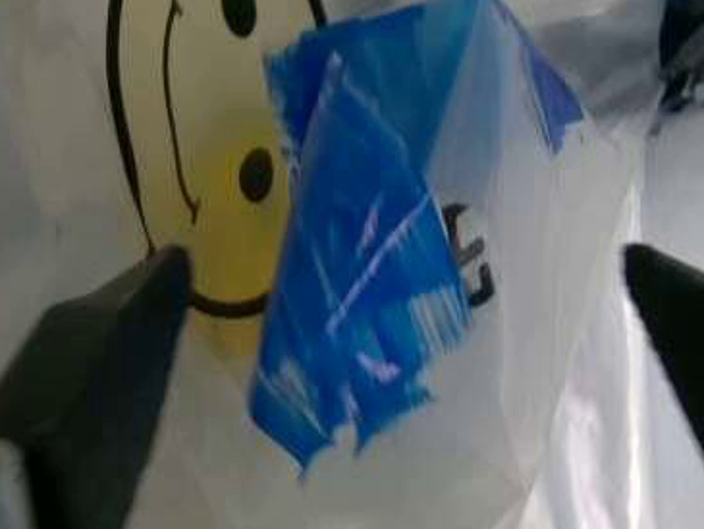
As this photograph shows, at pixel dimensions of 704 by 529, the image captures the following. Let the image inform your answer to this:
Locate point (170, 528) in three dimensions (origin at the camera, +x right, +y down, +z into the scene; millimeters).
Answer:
(-72, 78, 245)

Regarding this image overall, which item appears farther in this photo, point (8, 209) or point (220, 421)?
point (8, 209)

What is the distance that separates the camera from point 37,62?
0.330 m

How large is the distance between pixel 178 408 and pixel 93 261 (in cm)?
9.9

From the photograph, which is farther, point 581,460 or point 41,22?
point 41,22

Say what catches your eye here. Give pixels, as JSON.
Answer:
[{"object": "yellow smiley", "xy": [203, 128]}]

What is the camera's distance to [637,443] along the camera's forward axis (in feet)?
0.892

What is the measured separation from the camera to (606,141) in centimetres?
27.2

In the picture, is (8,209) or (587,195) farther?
(8,209)

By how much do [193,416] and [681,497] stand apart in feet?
0.682

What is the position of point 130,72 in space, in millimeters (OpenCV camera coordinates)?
(-114, -74, 317)

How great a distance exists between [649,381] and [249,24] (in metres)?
0.221

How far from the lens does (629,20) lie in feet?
0.919

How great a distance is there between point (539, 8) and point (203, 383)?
198mm

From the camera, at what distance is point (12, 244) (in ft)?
1.081

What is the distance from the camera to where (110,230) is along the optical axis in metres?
0.319

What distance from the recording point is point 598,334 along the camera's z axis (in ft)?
0.897

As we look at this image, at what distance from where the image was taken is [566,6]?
0.291 meters
